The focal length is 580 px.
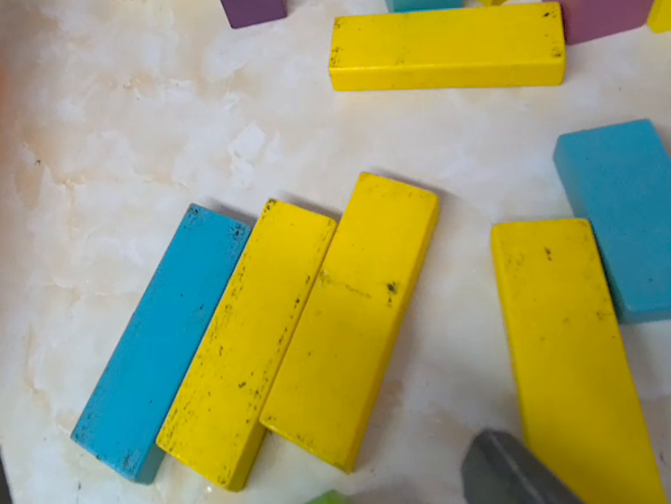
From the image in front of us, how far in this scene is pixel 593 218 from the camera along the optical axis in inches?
8.00

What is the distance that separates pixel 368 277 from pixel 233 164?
8.2cm

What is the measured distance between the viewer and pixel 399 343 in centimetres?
21.2

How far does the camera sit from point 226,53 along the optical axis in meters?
0.272

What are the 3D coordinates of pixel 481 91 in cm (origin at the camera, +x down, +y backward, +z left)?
(-6.3, -24.3, -5.8)

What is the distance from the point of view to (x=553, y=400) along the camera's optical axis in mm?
185

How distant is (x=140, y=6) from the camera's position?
294 millimetres

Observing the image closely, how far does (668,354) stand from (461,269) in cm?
6.2

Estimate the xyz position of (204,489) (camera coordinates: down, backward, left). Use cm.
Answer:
(7.2, -20.3, 4.6)

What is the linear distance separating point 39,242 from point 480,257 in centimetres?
18.7

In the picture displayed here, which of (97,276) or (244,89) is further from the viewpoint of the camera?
(244,89)

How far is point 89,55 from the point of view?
0.287 m

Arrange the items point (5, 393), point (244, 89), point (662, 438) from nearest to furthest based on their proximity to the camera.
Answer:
point (662, 438)
point (5, 393)
point (244, 89)

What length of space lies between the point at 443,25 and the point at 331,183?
0.077 meters

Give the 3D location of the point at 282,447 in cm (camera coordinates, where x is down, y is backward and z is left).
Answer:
(5.9, -20.5, 2.0)

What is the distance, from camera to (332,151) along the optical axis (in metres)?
0.243

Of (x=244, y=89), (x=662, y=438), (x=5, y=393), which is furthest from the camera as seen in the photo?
(x=244, y=89)

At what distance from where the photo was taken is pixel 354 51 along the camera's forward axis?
0.241 metres

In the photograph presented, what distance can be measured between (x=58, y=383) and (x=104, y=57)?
6.25 inches

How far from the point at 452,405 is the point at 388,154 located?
0.090 m

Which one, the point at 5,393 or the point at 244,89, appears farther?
the point at 244,89

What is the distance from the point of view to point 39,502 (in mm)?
208
